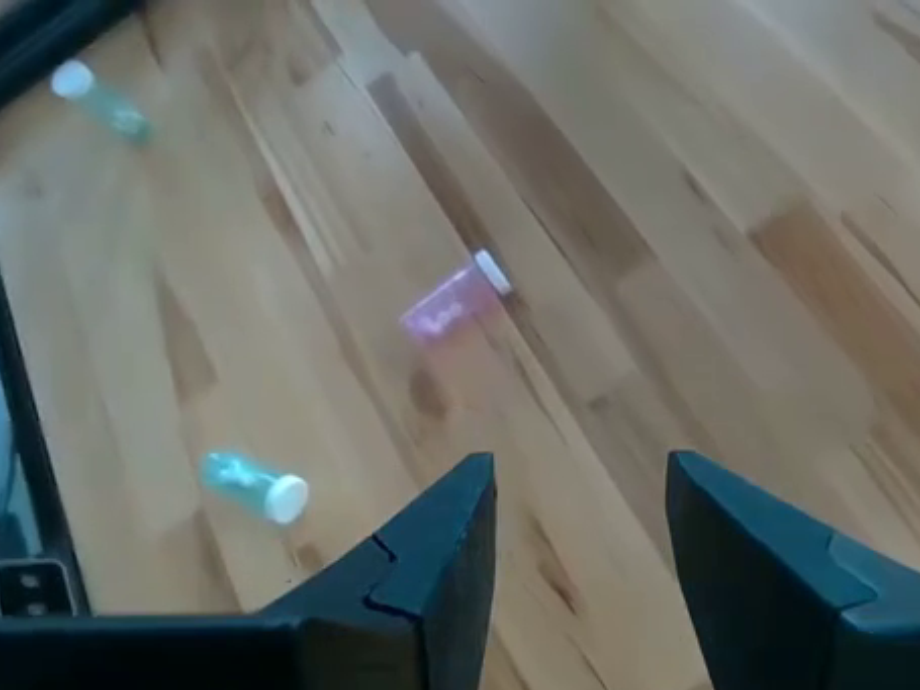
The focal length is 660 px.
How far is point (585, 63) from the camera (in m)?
0.412
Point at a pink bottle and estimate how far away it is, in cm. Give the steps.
Position in the image: (466, 292)
Edge pixels: (415, 337), (499, 268)
Size in pixels = √((499 − 415)² + (337 − 268)²) = 109 px
Physical size ≈ 6.4 cm
Distance = focal length × physical size / size in pixels = 660 × 6.4 / 109 = 38.8 cm
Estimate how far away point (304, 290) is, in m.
0.419
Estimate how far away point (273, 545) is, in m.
0.377
